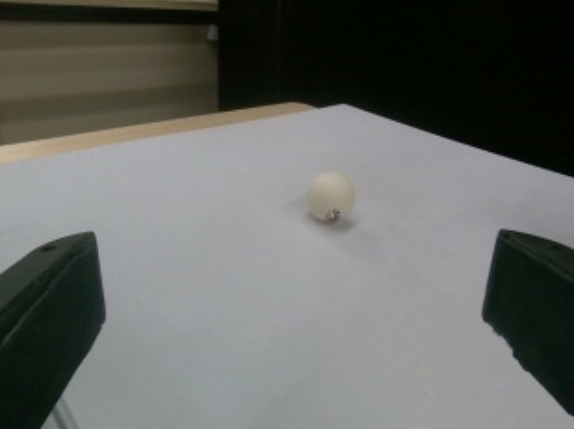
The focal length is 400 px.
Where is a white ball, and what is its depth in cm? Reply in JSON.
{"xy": [329, 190], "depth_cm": 31.3}
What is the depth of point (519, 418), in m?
0.192
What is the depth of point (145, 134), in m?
0.522
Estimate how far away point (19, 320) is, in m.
0.056
